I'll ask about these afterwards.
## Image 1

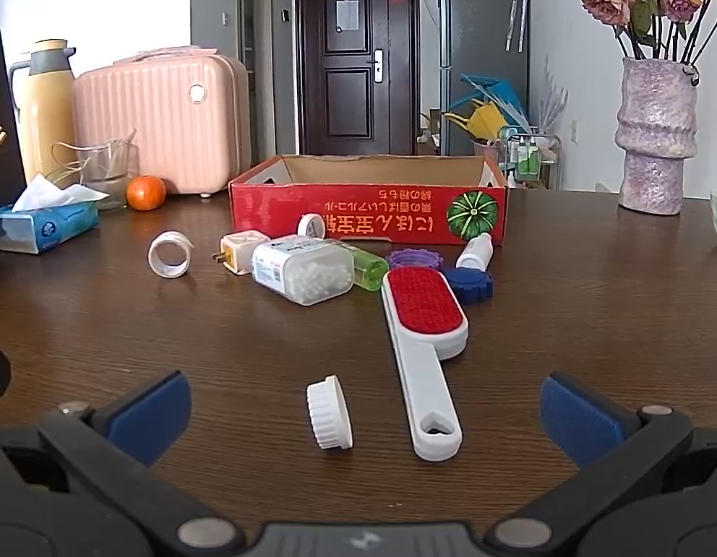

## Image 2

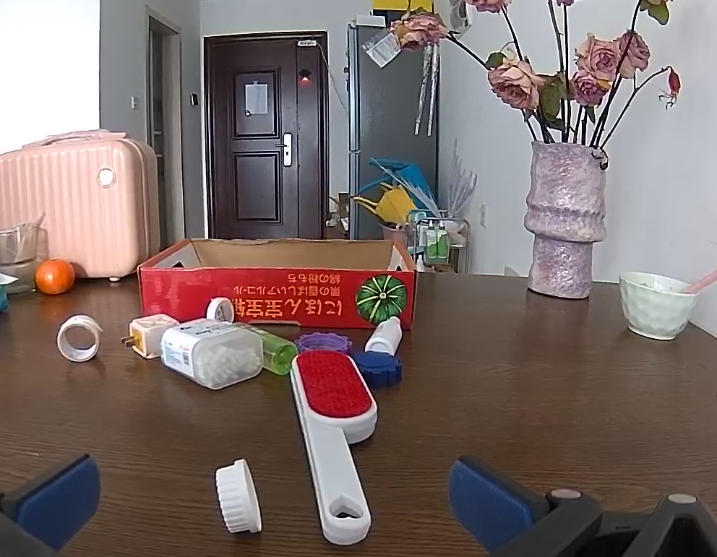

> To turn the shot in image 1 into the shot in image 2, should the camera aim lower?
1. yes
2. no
2. no
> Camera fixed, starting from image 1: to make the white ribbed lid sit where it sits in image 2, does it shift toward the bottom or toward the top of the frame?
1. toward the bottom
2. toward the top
1. toward the bottom
